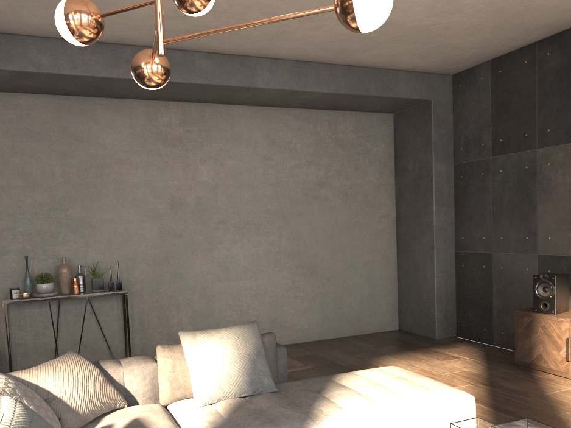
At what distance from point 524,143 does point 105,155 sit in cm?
419

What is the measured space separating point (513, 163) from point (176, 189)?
3.49 metres

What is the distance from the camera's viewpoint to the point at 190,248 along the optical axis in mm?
5820

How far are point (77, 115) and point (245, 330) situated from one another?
10.6ft

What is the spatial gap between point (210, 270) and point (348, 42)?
2.71 meters

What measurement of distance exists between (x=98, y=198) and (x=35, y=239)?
0.72m

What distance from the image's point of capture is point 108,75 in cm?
484

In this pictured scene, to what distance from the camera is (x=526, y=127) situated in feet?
17.8

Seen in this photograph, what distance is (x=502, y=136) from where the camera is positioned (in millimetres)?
5697

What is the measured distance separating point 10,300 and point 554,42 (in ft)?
18.0

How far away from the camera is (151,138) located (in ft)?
18.7

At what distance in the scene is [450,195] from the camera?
6333 mm

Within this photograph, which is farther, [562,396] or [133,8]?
[562,396]

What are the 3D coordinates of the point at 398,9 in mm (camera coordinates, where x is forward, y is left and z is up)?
(4406, -886, 1597)

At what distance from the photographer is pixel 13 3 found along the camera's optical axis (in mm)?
3982

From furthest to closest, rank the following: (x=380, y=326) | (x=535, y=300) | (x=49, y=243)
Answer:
(x=380, y=326) > (x=49, y=243) > (x=535, y=300)

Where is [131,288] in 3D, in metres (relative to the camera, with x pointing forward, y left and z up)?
(5.55, 1.60, -0.78)

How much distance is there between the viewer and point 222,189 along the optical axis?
599cm

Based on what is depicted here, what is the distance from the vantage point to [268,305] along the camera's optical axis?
6159 mm

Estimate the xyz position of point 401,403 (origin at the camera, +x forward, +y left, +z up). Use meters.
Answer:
(3.02, -0.67, -1.09)

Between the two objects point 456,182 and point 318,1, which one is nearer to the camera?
point 318,1

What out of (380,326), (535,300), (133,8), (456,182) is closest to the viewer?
(133,8)

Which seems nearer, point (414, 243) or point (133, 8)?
point (133, 8)
